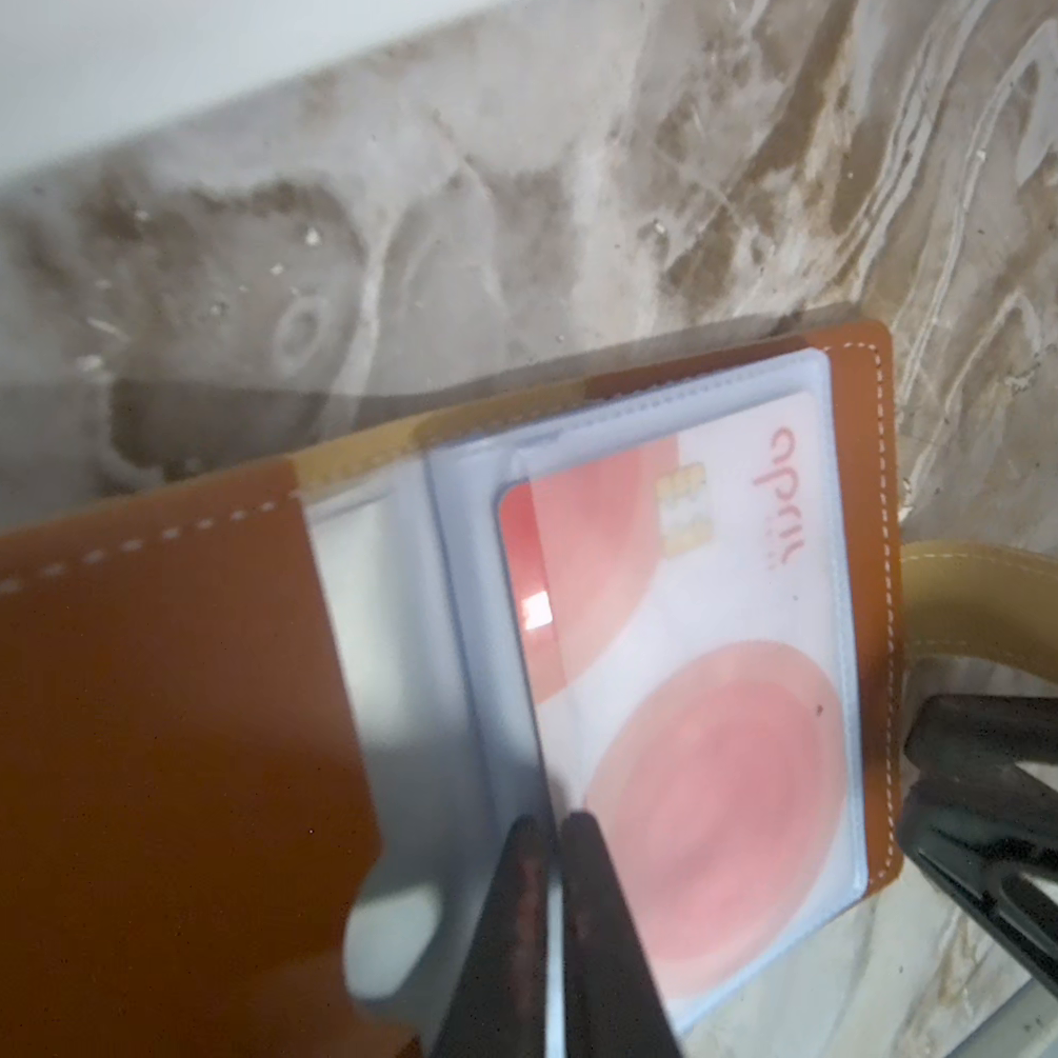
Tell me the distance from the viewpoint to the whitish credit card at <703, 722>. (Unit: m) Close to 0.105 meters.
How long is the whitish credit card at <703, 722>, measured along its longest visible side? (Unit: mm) That's around 82 millimeters.
